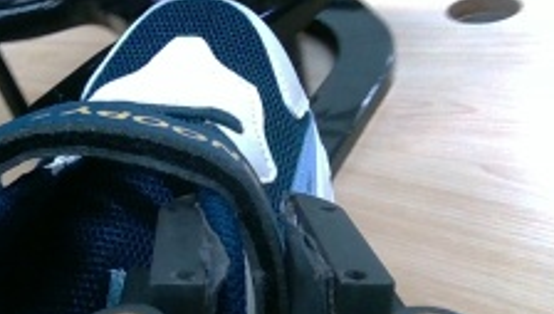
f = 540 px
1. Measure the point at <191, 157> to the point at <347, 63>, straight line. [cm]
roughly 30 cm
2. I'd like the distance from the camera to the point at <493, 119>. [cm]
Roughly 33 cm from the viewpoint.
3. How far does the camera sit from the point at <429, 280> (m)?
I'd estimate 0.24 m.
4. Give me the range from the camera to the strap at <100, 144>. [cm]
Estimated at 9 cm.
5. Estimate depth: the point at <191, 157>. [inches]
4 in from the camera.
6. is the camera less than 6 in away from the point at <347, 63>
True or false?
False.
